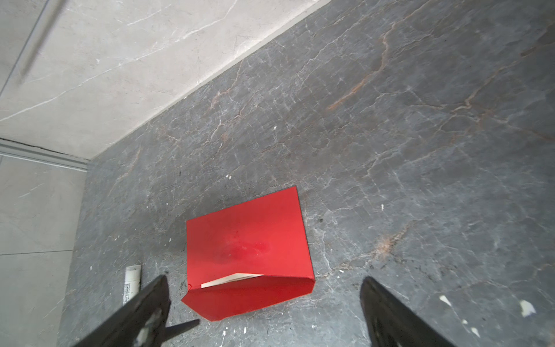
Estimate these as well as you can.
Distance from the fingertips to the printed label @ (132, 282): 40.9 cm.
